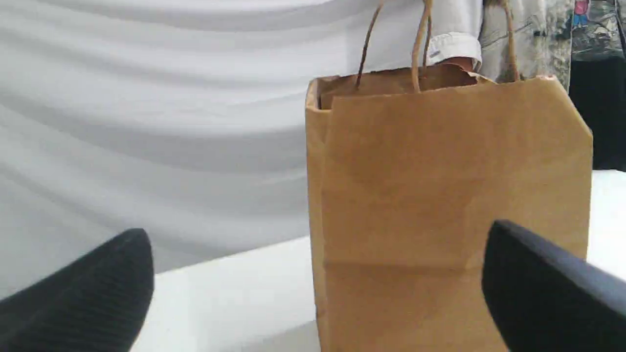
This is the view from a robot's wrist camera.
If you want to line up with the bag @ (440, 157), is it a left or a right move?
Right, as far as I can tell.

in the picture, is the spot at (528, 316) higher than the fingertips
No.

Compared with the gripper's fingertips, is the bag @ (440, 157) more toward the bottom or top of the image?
The bag @ (440, 157) is nearer the top of the image than the gripper's fingertips.

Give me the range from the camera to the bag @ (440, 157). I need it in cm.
Maybe 29 cm.

